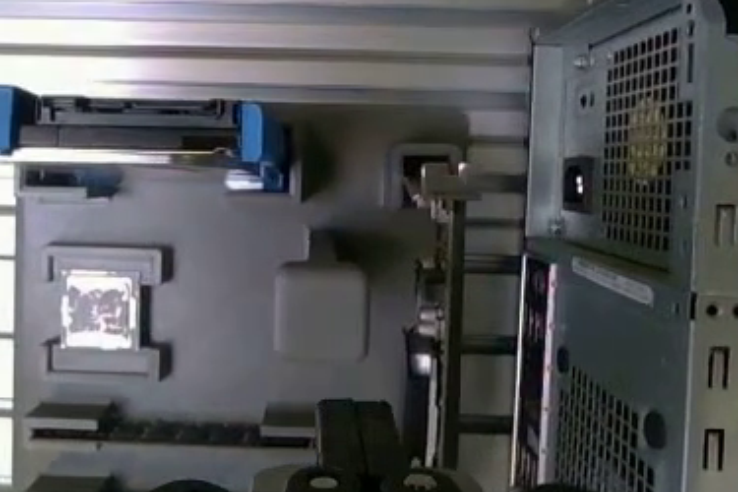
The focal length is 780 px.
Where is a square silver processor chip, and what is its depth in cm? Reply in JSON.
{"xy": [99, 309], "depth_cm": 36.3}
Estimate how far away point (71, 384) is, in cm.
37.3
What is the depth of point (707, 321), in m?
0.20
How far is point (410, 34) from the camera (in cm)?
37.6
